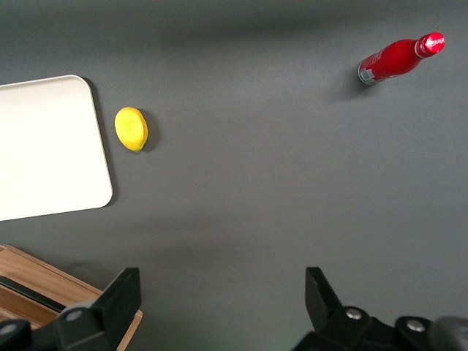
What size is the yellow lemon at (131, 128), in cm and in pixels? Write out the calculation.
Actual size ≈ 8.3 cm
Opposite edges: (121, 109), (141, 148)
Size in the image = √((141 - 121)² + (148 - 109)²) = 44 px
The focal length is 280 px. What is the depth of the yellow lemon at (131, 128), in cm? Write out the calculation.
Depth = focal length · actual size / size in the image = 280 · 8.3 / 44 = 52.8 cm
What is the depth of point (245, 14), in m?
0.535
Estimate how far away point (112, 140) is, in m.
0.572
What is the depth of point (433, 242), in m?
0.616
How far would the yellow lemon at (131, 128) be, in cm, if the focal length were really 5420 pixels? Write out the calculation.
Depth = focal length · actual size / size in the image = 5420 · 8.3 / 44 = 1022.4 cm
